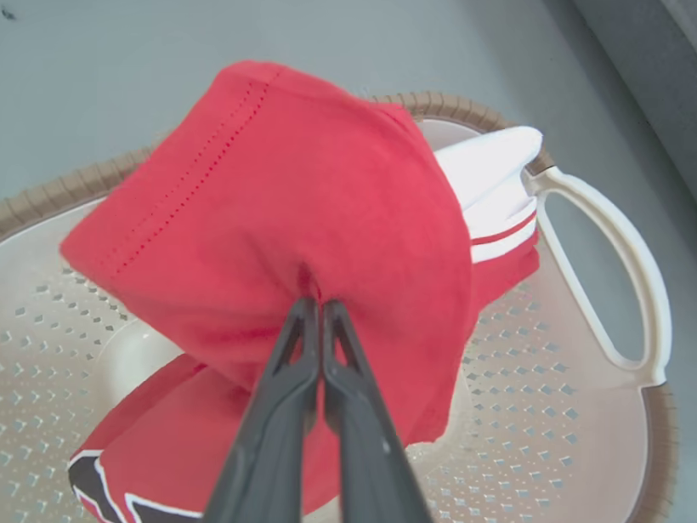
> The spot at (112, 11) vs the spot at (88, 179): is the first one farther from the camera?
yes
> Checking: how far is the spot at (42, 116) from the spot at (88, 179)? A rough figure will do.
About 0.18 m, straight-line.
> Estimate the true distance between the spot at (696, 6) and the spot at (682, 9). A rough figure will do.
0.01 m or so.
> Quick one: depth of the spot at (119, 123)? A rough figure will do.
About 0.30 m.
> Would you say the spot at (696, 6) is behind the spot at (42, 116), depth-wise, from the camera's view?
yes
